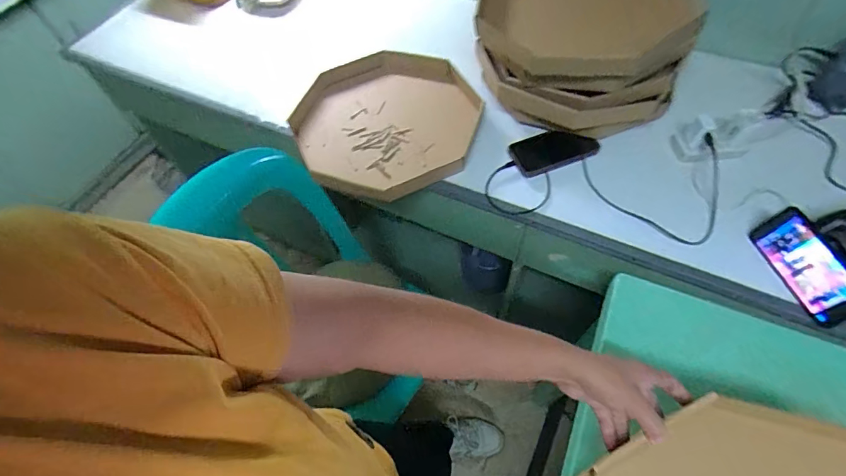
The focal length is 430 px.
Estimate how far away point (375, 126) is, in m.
0.79
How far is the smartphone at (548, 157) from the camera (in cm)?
77.6
